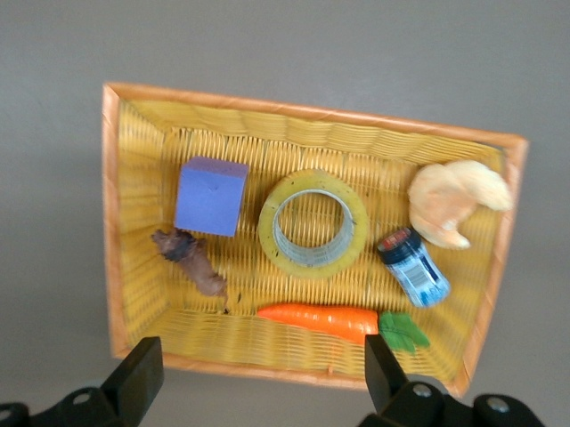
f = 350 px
How far is the tape at [312, 223] from me, looking through this camera? In m, please. Round it. Return JSON. Answer: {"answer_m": 0.40}
What's the camera's distance to point [240, 404]? In m, please. Round it. Return JSON. Answer: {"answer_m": 0.46}
Quick one: depth of point [323, 360]? In m, please. Round it. Return JSON. Answer: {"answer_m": 0.39}
Can you tell if point [505, 33] is closer to the camera than point [447, 398]? Return JSON. Answer: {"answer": false}
Could you estimate how far point [315, 354] is from the camera? In m, please. Round it. Return JSON. Answer: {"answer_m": 0.39}
What's the z-distance of point [95, 138] from the camera? In m, please. Round it. Return JSON. Answer: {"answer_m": 0.38}
Checking: how far is point [282, 260] from my camera right now? In m, please. Round it. Return JSON. Answer: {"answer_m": 0.36}
